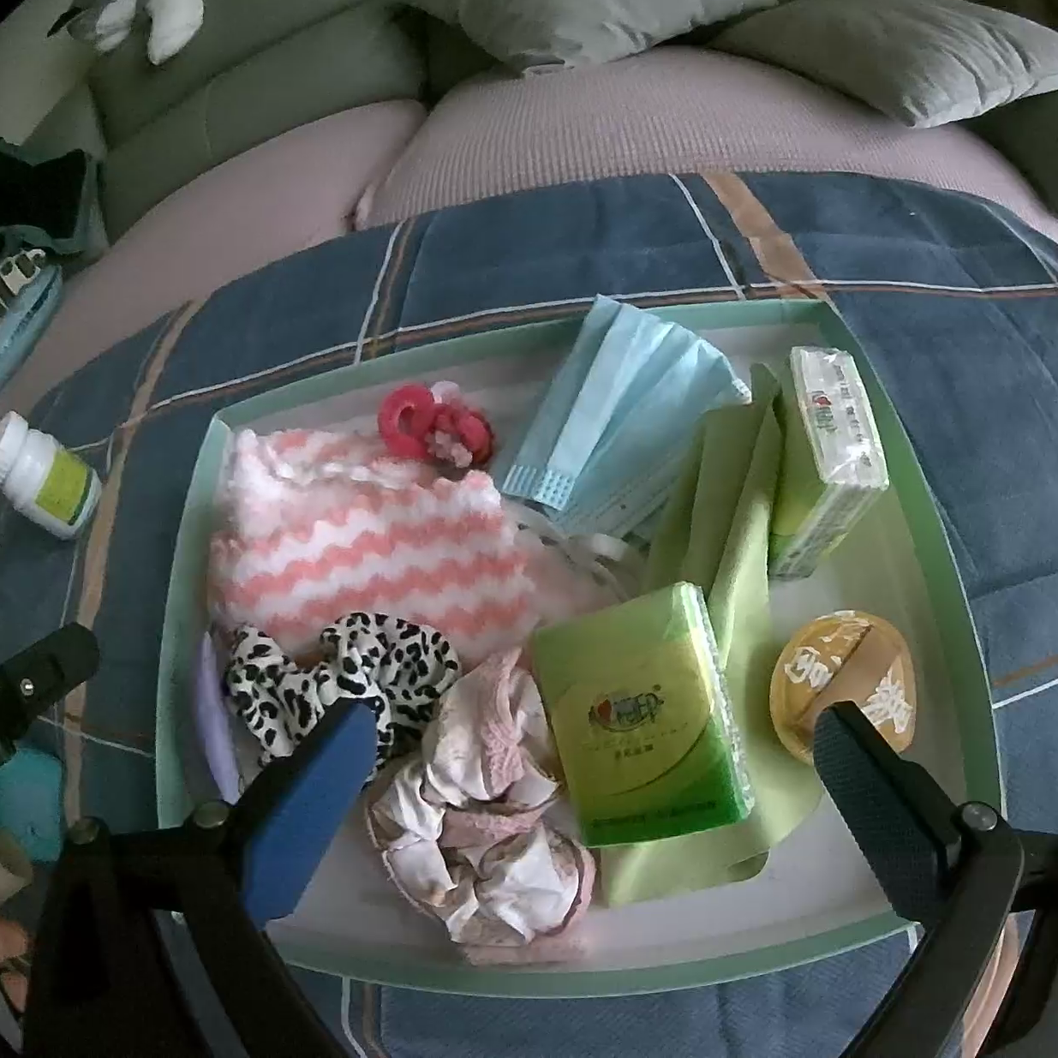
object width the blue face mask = 53 millimeters
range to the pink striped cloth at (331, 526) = 156 millimeters
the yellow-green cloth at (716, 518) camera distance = 153 millimeters
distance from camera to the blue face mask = 171 millimeters
